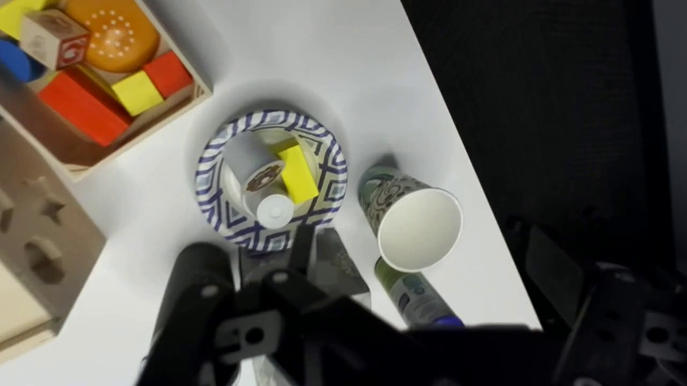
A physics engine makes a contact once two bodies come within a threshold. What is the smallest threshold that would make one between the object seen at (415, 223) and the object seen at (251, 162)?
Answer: 9.1 centimetres
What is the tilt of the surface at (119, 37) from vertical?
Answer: 86°
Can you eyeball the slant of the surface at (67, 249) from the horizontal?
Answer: 90°
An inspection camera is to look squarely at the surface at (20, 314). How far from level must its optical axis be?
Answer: 86°
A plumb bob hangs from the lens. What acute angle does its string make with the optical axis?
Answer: 27°
